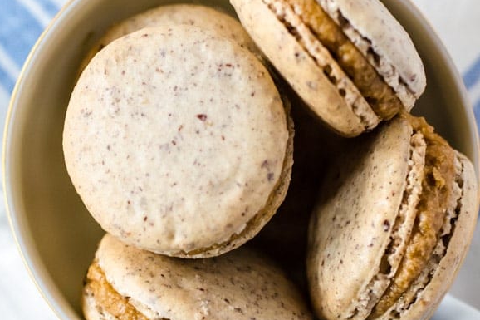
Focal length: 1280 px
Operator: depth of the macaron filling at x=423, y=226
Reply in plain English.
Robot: The camera is 9.7 inches from the macaron filling at x=423, y=226.
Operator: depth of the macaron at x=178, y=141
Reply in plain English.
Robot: The camera is 9.8 inches from the macaron at x=178, y=141.
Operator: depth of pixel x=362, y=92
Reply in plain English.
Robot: The camera is 9.5 inches from pixel x=362, y=92.
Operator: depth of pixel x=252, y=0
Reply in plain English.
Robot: The camera is 9.6 inches from pixel x=252, y=0.
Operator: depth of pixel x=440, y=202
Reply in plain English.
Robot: The camera is 9.8 inches from pixel x=440, y=202.
